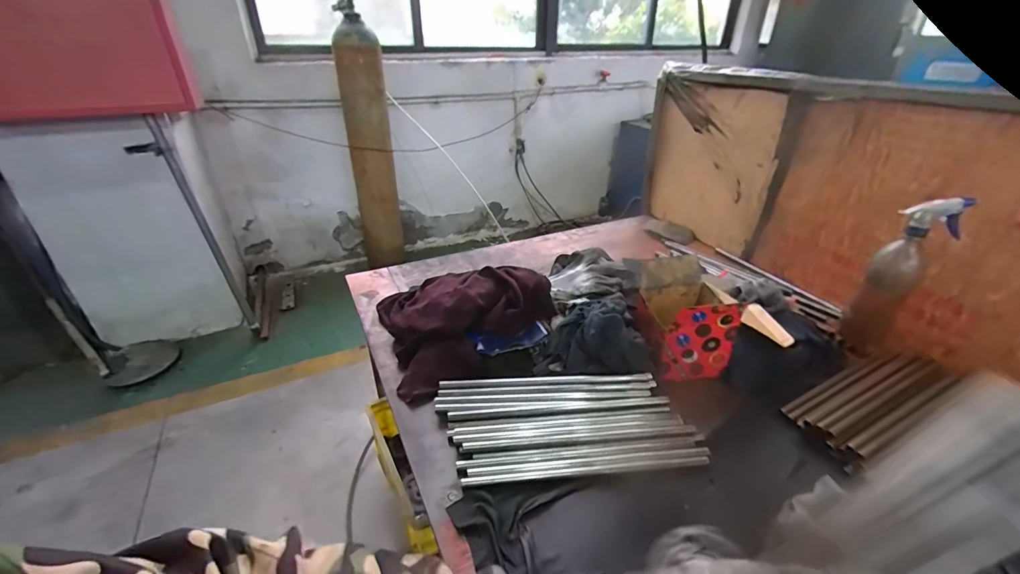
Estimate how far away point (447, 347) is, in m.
0.81
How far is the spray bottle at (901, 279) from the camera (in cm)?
78.4
